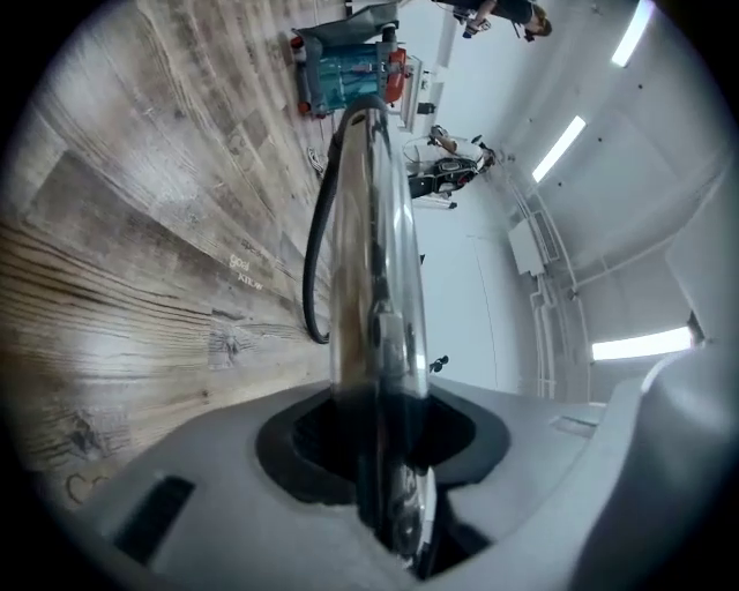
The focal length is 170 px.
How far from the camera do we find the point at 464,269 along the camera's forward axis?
9.191 feet

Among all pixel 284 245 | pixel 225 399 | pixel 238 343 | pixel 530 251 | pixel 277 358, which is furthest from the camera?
pixel 530 251

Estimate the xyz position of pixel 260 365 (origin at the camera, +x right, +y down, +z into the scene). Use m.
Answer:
(-0.283, 0.180, 0.367)

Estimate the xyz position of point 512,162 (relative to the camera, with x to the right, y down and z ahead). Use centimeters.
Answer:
(278.0, -266.4, 252.3)

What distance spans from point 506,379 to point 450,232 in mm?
2728

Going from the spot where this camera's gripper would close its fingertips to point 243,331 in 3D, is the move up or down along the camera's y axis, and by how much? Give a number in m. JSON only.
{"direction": "down", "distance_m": 0.033}

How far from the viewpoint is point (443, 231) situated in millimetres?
3008

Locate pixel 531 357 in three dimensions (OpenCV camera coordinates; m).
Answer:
(2.745, 1.146, 2.374)

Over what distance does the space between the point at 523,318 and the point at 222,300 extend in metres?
3.748

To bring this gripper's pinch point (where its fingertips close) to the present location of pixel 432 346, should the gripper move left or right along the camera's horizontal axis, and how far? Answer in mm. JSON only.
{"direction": "right", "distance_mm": 826}

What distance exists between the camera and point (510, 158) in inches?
99.19

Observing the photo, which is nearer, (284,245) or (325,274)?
(284,245)

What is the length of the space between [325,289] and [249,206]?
67.6 cm

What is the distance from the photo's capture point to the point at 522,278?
263.7 centimetres

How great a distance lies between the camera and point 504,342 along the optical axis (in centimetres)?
246.4

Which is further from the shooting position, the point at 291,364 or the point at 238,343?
the point at 291,364

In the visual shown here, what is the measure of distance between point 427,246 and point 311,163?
253.4 centimetres

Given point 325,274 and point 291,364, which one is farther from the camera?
point 325,274

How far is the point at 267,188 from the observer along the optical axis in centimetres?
39.6

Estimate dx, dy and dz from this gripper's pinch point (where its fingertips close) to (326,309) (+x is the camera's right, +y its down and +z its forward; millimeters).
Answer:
(-293, 48, 876)

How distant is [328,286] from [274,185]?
688mm

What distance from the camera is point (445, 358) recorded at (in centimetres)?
208.0

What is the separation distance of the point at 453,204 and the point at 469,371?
2982mm

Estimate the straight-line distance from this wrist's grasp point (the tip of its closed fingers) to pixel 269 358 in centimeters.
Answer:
43.7

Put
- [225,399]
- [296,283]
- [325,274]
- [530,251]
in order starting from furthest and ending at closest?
[530,251] > [325,274] > [296,283] > [225,399]

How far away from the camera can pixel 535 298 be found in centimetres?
221.9

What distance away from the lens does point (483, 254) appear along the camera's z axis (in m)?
2.889
